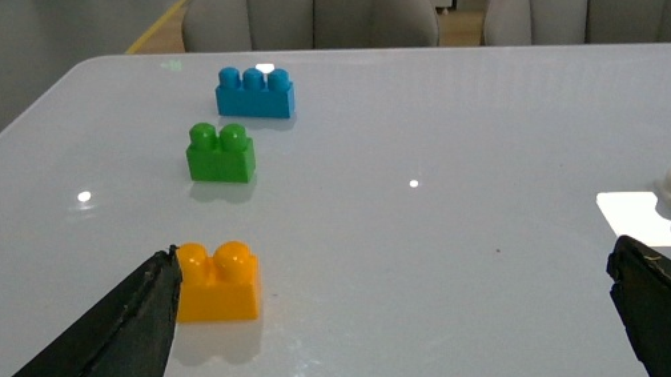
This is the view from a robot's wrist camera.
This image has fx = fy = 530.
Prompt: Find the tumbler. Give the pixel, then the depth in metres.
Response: Not in the image

